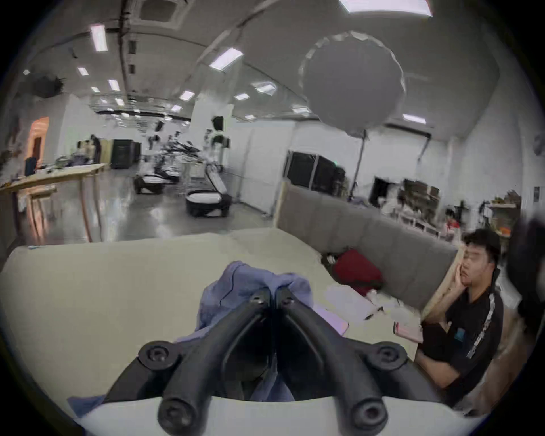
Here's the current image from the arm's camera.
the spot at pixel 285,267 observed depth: 73.4 centimetres
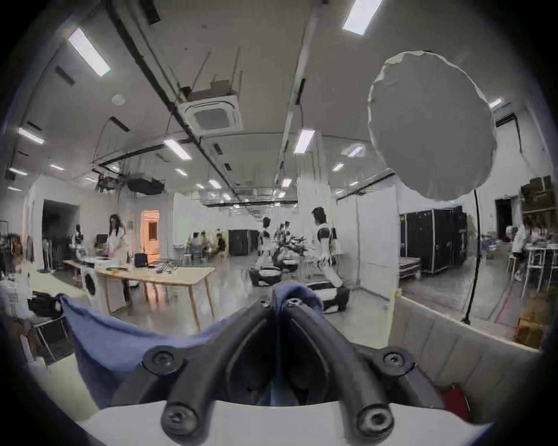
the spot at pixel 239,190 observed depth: 858.5 centimetres
